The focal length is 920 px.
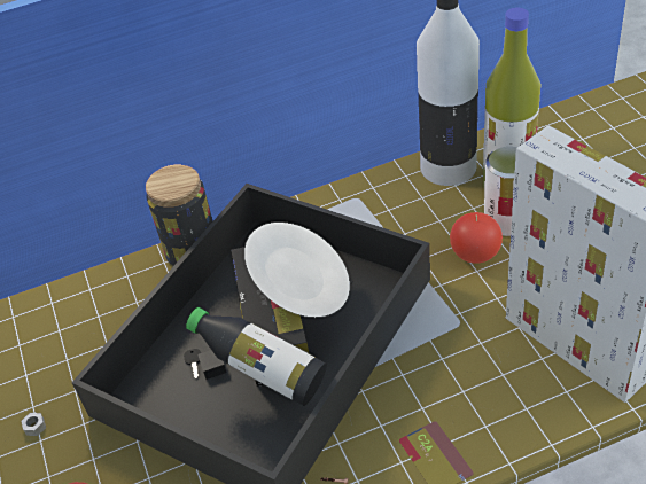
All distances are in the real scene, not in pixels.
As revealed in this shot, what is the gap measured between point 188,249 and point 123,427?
0.265 m

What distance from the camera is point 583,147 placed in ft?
3.343

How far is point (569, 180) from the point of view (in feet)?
3.245

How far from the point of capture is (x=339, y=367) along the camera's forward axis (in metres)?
1.212

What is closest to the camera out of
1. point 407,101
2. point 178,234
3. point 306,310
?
point 306,310

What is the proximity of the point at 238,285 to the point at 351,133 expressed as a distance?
59.7cm

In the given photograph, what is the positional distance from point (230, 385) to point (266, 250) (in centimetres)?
18.4

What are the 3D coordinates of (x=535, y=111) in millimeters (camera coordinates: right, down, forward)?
(299, -183, 1298)

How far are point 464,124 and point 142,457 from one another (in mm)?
650

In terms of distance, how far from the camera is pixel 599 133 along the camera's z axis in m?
1.485

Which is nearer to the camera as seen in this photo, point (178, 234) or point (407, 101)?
point (178, 234)

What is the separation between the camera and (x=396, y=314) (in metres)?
1.223

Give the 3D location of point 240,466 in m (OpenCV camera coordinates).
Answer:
(-0.094, 0.255, 1.051)

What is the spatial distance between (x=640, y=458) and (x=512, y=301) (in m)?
0.999

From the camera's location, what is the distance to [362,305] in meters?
1.282

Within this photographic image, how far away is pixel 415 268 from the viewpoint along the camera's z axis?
1.236 metres

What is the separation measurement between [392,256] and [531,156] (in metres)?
0.334

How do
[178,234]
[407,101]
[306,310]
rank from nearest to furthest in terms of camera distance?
[306,310] < [178,234] < [407,101]

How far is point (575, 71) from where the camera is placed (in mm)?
1871

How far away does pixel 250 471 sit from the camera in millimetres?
1046

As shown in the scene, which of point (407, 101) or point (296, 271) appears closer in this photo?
point (296, 271)

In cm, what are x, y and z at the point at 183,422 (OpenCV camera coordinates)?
(-17.8, 23.0, 117.7)
